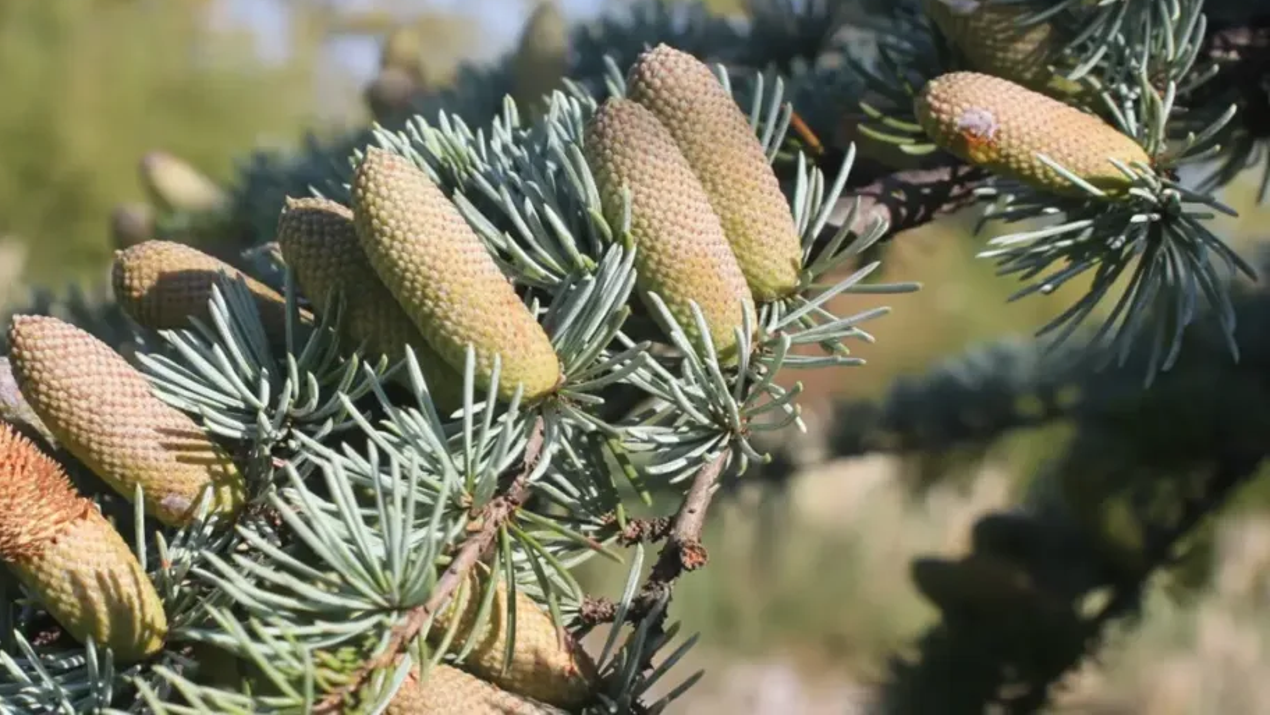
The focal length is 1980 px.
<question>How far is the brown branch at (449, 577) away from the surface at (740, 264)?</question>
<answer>7.2 cm</answer>
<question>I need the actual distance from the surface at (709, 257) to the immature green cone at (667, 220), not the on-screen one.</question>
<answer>0.8 cm</answer>
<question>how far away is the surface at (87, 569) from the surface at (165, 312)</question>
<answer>5.3 cm</answer>
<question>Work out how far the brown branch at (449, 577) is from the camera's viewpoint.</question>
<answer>26.9 cm</answer>
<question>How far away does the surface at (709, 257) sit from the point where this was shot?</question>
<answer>29.7 cm</answer>
